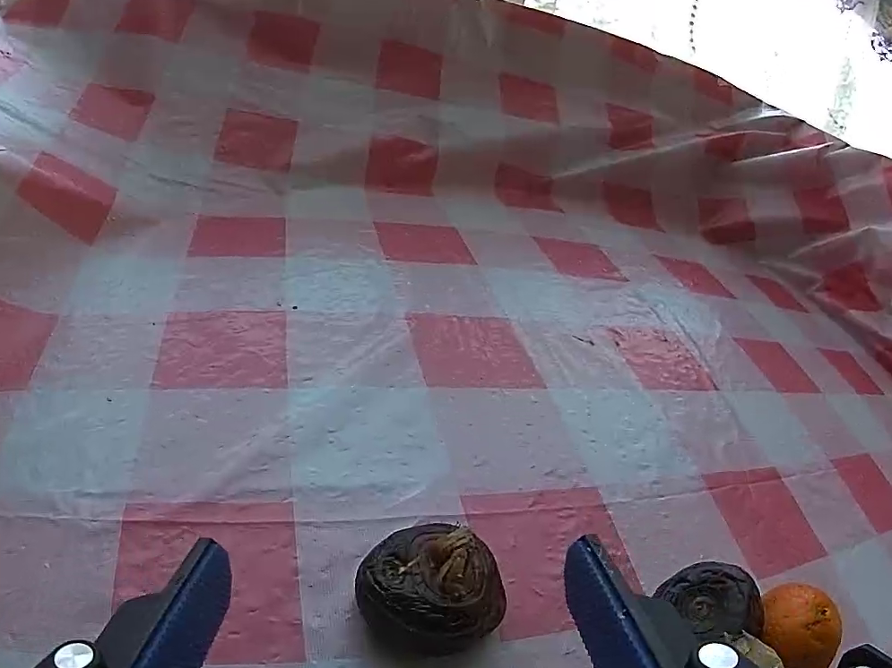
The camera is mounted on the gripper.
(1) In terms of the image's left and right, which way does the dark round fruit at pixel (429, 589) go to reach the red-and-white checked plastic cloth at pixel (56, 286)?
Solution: left
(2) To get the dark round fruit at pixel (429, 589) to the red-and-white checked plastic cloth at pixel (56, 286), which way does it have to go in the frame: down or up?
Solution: up
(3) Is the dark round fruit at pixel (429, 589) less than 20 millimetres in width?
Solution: No
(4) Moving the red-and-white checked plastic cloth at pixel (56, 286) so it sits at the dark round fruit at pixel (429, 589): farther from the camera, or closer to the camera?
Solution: closer
